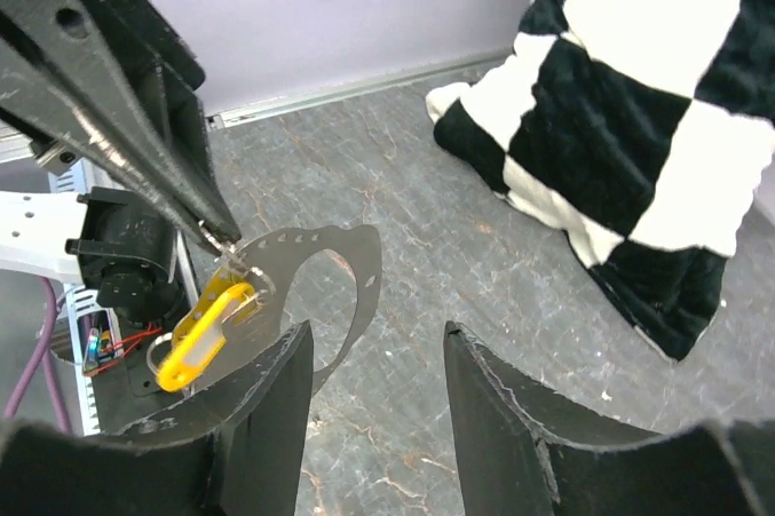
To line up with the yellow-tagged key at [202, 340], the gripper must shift left.
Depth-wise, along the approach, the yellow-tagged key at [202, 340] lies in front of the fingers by 0.014 m.
